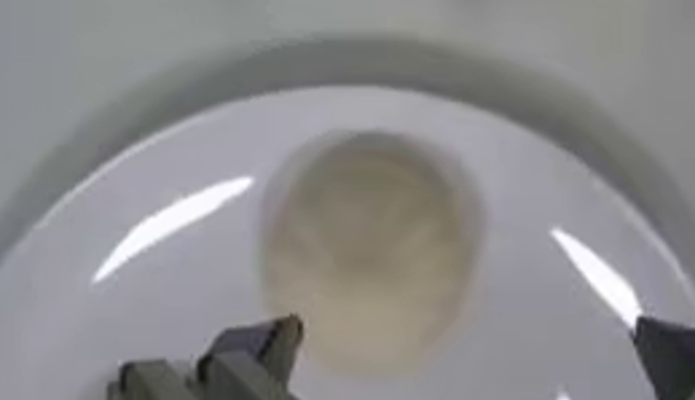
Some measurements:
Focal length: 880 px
Question: I'd like to know the distance between the spot at pixel 465,280 and the spot at pixel 538,162.
1. 24.0 cm
2. 11.6 cm
3. 2.7 cm
4. 5.6 cm
Answer: 4

Question: Quick one: depth of the spot at pixel 527,275?
1. 35.1 cm
2. 22.8 cm
3. 54.1 cm
Answer: 1

Question: I'm wondering how far the spot at pixel 301,22 is from the spot at pixel 527,323.
1. 15.3 cm
2. 24.6 cm
Answer: 1

Question: What's the depth to the spot at pixel 465,280?
1. 18.1 cm
2. 35.3 cm
3. 68.9 cm
Answer: 2

Question: Give an estimate of the distance between the spot at pixel 527,275 and the spot at pixel 89,173.
1. 18.1 cm
2. 38.8 cm
Answer: 1

Question: The spot at pixel 613,371 is how far from the camera?
1. 16.1 cm
2. 7.4 cm
3. 3.4 cm
4. 35.2 cm
Answer: 4

